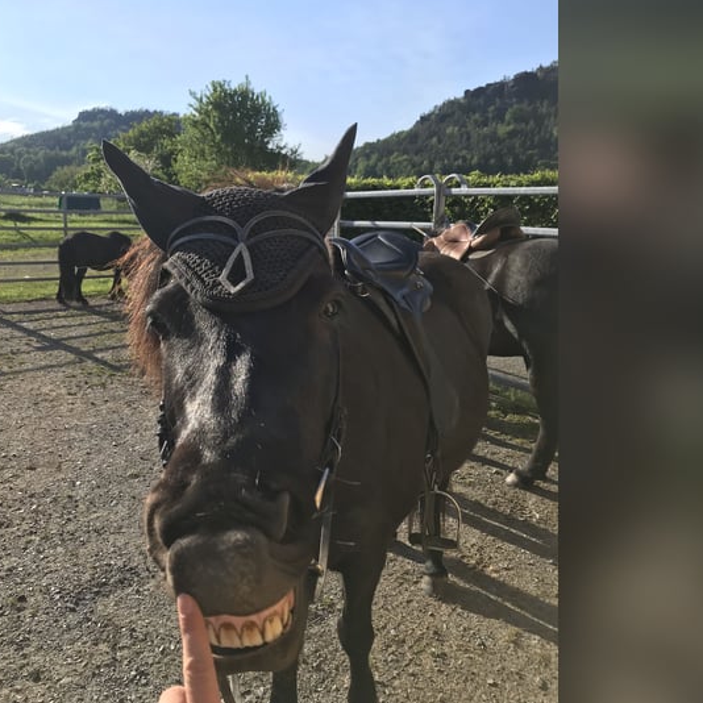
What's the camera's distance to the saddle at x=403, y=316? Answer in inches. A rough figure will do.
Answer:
69 inches.
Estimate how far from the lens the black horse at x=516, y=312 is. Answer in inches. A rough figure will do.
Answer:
115 inches.
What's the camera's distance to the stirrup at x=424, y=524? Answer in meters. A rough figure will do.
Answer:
1.82 meters.
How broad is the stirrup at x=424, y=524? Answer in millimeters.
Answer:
142 millimeters.
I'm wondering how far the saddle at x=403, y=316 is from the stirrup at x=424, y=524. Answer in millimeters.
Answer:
582 millimeters.
